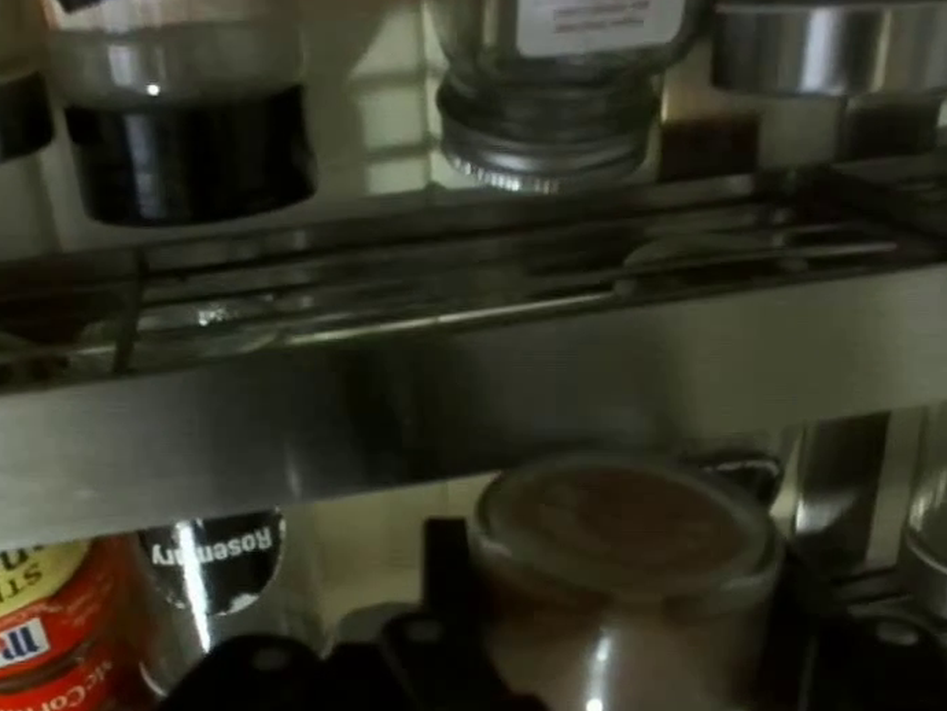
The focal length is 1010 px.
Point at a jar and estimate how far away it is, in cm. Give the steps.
Pixel: (622, 649)
Edge pixels: (491, 597), (760, 656)
Span in the image = √((760 - 491)² + (656 - 597)²) = 275 px
Physical span ≈ 3.9 cm
Distance from the camera = focal length × physical span / span in the image = 1010 × 3.9 / 275 = 14.3 cm
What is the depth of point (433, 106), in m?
0.220
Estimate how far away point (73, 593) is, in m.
0.193
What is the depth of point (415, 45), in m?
0.213
